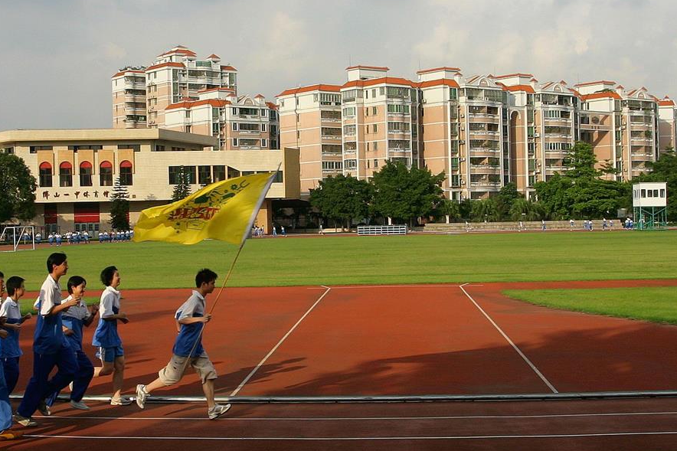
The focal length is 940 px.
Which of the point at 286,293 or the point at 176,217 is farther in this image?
the point at 286,293

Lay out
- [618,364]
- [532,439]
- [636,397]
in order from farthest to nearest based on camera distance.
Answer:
[618,364]
[636,397]
[532,439]

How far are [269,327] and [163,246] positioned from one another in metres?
45.9

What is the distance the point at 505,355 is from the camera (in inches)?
584

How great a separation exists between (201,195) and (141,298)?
1427cm

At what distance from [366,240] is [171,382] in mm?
65365

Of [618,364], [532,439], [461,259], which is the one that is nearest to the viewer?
[532,439]

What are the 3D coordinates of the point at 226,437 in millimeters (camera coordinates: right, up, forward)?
(-1168, -2200, 9614)

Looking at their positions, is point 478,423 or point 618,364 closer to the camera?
point 478,423

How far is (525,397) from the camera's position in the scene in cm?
1143

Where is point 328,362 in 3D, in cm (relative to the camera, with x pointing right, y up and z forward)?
(-17, -212, 1448)

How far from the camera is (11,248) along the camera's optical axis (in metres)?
77.4

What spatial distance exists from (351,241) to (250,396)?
60544 millimetres

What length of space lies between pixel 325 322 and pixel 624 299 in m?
7.61

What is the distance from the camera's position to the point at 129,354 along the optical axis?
15.8 meters

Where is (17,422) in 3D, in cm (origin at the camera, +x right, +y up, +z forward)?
(-360, -221, 1025)

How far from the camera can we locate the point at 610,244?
53.1m

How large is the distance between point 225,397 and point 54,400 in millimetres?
2122

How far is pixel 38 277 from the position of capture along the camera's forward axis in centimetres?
3545

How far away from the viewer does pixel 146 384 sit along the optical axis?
1277 cm

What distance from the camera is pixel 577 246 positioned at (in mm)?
52670

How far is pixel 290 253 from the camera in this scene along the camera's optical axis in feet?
173

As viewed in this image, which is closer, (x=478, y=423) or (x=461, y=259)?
(x=478, y=423)
